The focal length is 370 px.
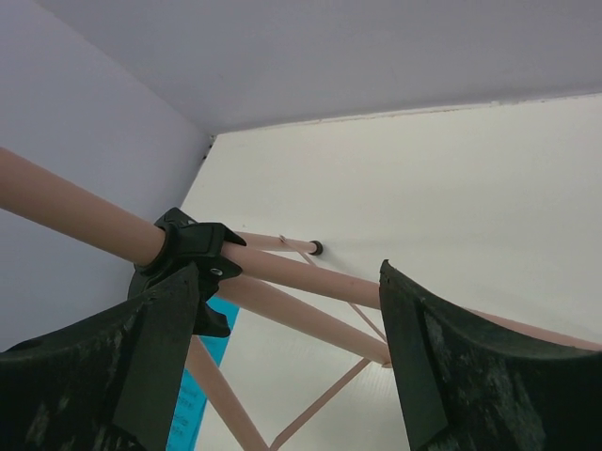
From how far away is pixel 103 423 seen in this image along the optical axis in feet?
0.257

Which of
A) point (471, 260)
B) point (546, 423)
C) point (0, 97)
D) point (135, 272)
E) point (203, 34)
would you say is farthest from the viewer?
point (0, 97)

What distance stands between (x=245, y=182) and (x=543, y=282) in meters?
0.488

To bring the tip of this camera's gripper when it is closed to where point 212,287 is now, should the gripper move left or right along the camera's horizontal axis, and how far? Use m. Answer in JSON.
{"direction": "left", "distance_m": 0.036}

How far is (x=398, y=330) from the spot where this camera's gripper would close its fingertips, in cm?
4.9

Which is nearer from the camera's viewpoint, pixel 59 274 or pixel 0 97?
pixel 0 97

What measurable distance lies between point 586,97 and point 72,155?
30.52 inches

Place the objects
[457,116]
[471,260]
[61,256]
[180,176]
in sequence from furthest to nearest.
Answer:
[180,176]
[61,256]
[457,116]
[471,260]

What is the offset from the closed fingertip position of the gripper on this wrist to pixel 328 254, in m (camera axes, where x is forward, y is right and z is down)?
(0.335, 0.039, 0.015)

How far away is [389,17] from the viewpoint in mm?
400

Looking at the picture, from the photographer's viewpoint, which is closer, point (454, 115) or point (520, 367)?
point (520, 367)

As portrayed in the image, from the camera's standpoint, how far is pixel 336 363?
1.340 ft

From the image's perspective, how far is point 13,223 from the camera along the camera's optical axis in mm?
620

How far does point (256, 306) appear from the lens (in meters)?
0.216

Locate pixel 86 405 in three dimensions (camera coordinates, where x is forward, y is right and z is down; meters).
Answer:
(0.072, -0.043, 0.035)

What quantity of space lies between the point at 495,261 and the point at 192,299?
31.5cm

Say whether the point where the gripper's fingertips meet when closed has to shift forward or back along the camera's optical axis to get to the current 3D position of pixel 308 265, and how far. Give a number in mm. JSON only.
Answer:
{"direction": "forward", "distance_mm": 34}

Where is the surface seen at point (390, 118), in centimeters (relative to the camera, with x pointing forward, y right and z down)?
(52.7, 12.5, -15.6)

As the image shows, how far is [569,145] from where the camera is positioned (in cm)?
36.4

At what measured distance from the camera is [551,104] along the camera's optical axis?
393 mm

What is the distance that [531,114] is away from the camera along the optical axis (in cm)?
40.1

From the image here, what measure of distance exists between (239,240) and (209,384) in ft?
0.293

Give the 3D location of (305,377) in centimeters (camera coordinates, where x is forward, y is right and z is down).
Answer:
(42.3, 0.2, 17.2)

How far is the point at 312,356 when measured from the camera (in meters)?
0.430

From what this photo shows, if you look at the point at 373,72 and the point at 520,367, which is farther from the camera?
the point at 373,72

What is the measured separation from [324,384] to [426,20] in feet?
1.334

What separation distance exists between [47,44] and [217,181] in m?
0.367
